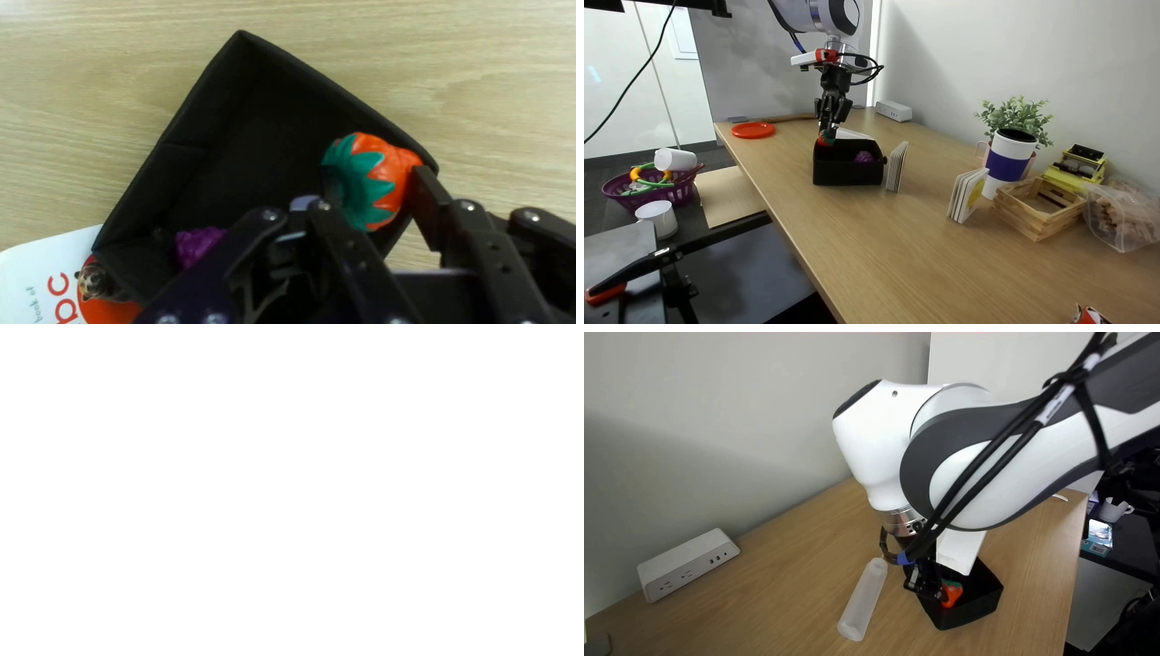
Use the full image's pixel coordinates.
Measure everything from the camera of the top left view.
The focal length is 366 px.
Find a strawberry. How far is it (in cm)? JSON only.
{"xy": [367, 179], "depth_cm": 15.2}
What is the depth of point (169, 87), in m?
0.281
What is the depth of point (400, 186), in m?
0.156
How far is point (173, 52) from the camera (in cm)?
28.1
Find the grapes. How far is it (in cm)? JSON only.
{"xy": [198, 245], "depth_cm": 23.0}
